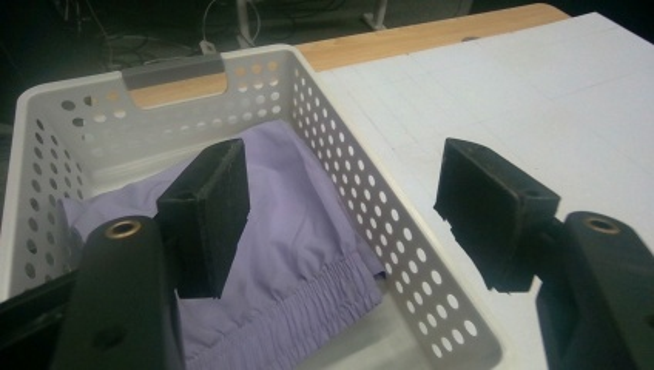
Prompt: camera to the folded lilac fabric garment at (293, 255) distance pls
Use cm.
Response: roughly 22.6 centimetres

Prompt: Please report the distance between the lens and point (579, 26). Use cm.
Response: roughly 56.7 centimetres

Prompt: Measure the straight-line distance from the folded lilac fabric garment at (293, 255) to the white perforated plastic basket at (363, 181). Use cm.
Response: roughly 7.0 centimetres

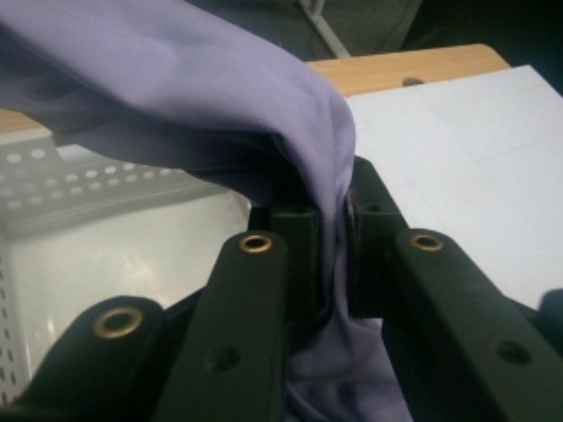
Prompt: camera to the cloth at (217, 97) distance pls
Use cm.
Response: roughly 9.2 centimetres

Prompt: Please report the distance between the lens and point (523, 150). Use cm.
Response: roughly 52.9 centimetres

Prompt: Measure the straight-line distance from the cloth at (217, 97) to point (521, 116). Use cm.
Response: roughly 63.6 centimetres

